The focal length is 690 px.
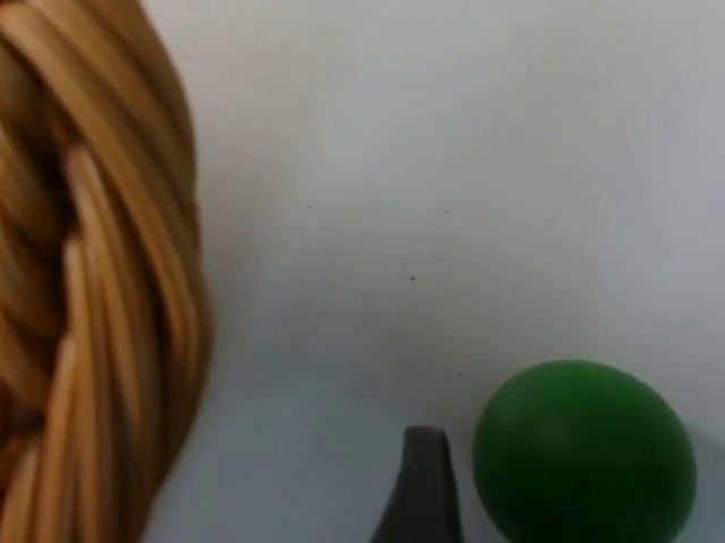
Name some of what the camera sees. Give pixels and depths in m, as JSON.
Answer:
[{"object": "ball", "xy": [583, 451], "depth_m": 0.137}]

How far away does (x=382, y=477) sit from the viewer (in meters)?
0.178

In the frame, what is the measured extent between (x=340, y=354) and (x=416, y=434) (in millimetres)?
68

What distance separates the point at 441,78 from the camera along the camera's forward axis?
0.176 metres

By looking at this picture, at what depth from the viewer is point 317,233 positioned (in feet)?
0.589

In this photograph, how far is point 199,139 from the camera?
18.3 cm

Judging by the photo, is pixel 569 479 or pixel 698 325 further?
pixel 698 325

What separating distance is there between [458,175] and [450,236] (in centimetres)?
1.6

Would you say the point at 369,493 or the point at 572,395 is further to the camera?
the point at 369,493

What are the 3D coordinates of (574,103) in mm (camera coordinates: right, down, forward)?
(53, -47, 172)

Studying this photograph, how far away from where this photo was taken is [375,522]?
0.584 feet

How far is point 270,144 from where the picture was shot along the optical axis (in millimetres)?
181

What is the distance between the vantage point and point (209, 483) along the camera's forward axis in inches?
7.23

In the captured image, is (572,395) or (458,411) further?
(458,411)

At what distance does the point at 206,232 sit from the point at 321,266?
3.2 centimetres

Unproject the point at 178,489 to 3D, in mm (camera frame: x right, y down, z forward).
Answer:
(-49, 53, 185)

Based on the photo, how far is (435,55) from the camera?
0.176 metres

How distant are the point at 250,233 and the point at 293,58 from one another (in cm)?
4.7
